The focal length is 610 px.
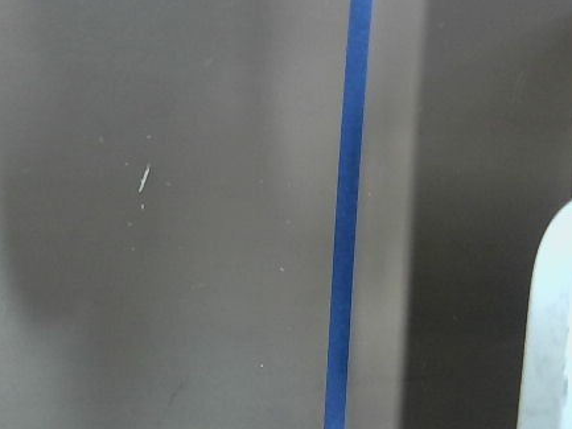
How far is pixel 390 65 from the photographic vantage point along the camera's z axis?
0.859 feet

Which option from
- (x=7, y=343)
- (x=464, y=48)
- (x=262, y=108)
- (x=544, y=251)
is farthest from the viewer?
(x=464, y=48)

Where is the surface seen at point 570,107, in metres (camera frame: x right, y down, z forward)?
(0.137, -0.052, 0.296)

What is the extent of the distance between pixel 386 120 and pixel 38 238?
0.146 metres

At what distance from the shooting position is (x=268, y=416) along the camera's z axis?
257mm

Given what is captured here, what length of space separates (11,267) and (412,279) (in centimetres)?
16.5

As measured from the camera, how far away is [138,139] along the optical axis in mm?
230

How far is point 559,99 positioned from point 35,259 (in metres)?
0.243

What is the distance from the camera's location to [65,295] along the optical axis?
0.226 meters

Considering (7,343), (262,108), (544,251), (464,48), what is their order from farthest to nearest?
(464,48) > (262,108) > (7,343) > (544,251)

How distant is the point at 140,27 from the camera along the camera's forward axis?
227mm

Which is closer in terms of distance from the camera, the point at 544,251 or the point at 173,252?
the point at 544,251

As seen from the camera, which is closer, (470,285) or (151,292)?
(151,292)

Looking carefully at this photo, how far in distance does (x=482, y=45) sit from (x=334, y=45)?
0.073m

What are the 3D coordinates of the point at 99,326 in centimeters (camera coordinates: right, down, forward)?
(-7.0, 4.2, 23.1)

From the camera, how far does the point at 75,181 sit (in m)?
0.224

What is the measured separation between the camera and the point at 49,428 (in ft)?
0.746

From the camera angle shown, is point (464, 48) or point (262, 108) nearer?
point (262, 108)

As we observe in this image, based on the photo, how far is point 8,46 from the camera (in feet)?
0.699

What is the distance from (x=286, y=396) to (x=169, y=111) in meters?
0.127

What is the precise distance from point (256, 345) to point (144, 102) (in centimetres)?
10.6

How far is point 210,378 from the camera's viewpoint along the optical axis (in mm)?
247

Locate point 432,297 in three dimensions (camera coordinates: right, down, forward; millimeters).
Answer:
(68, 38, 279)
